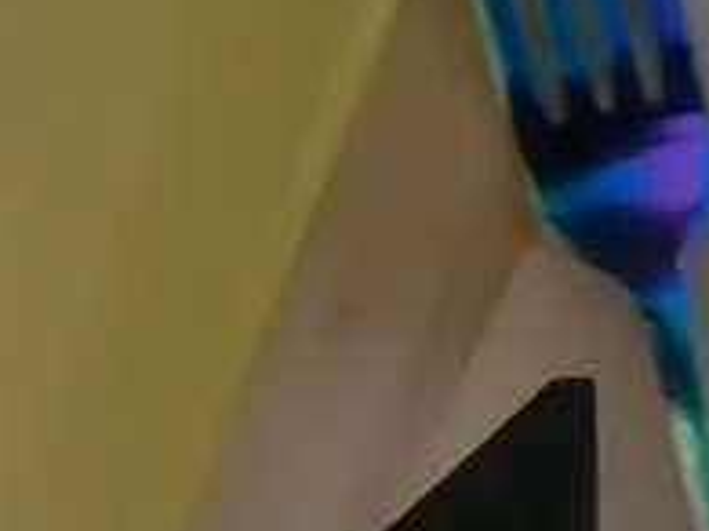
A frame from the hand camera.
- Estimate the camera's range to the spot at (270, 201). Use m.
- The camera is 0.154 m from the spot at (270, 201).
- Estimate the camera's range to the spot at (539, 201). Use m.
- The camera is 0.143 m from the spot at (539, 201).
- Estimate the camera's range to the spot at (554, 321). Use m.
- The camera is 0.154 m from the spot at (554, 321).
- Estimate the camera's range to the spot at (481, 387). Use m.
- The camera is 0.158 m from the spot at (481, 387).
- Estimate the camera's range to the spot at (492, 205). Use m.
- The camera is 0.152 m from the spot at (492, 205).
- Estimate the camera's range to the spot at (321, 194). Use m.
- The camera is 0.153 m from the spot at (321, 194).
